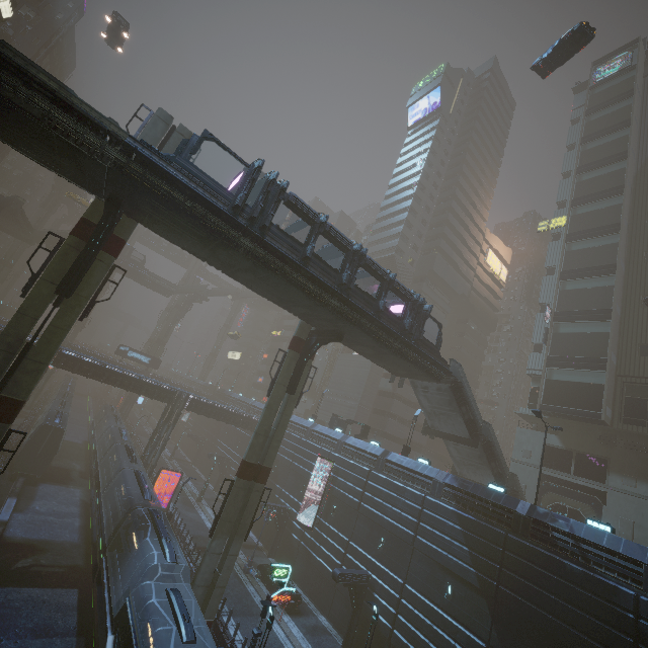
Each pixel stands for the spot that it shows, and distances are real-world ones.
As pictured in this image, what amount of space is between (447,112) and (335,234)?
223ft

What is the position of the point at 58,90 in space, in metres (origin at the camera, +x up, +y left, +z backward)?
(8.36, 9.52, -11.60)

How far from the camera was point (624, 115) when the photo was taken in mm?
45938

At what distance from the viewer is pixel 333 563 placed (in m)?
28.2

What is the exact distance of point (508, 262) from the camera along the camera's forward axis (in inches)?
2928

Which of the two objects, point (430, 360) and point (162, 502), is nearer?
point (430, 360)

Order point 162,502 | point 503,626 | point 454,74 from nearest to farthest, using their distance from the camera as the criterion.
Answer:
point 503,626 → point 162,502 → point 454,74

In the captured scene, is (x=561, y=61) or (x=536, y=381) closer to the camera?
(x=561, y=61)

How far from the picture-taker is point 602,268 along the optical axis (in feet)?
127

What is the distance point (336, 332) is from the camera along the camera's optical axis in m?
21.7

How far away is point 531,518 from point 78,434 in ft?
209

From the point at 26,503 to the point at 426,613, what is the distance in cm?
3397

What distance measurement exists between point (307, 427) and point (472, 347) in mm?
41959

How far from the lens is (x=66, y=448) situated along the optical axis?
45.8 metres

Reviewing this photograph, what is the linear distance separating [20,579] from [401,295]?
1184 inches

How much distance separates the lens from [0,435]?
47.5 ft

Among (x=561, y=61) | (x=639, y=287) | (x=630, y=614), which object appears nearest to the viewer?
(x=630, y=614)

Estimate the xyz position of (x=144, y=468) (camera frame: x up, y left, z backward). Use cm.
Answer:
(-1610, 2006, -3616)

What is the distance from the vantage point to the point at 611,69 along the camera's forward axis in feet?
167

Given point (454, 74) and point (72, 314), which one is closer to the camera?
point (72, 314)

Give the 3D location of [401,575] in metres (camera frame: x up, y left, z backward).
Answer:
(-18.49, -5.69, -23.81)

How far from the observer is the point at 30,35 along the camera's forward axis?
48.1 metres

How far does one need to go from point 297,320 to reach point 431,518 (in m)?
56.4
